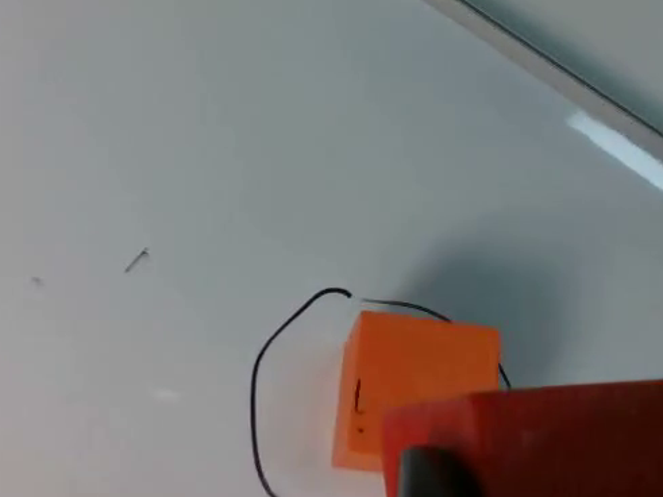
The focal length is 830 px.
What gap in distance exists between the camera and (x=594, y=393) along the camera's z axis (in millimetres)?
111

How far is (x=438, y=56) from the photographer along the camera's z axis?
1.284ft

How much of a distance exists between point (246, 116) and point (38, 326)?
12.5 centimetres

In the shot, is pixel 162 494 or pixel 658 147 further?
pixel 658 147

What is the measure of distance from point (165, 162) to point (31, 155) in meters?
0.055

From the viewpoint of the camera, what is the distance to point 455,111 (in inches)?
15.01

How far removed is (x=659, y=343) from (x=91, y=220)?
24.4 centimetres

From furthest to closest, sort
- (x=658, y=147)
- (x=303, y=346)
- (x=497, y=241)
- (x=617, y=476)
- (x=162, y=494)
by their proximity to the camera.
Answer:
1. (x=658, y=147)
2. (x=497, y=241)
3. (x=303, y=346)
4. (x=162, y=494)
5. (x=617, y=476)

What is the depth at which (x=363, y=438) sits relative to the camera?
0.271 metres

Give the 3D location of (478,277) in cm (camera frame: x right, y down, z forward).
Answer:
(6.3, 1.2, 35.3)

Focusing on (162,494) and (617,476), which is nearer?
(617,476)

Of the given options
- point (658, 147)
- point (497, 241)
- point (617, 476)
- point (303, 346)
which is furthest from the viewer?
point (658, 147)

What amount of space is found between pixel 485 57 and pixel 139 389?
219mm

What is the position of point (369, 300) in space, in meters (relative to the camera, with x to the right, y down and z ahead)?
(0.016, 0.022, 0.343)

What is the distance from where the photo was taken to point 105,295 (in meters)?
0.333

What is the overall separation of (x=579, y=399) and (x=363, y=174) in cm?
26.0

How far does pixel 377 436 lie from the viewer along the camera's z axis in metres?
0.269

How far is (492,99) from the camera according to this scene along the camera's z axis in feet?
1.267

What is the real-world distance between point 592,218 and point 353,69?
127mm

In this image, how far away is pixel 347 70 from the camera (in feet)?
1.256

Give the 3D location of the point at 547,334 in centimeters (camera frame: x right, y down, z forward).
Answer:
(9.1, 3.6, 34.7)

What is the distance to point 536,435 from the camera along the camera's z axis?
0.110 meters
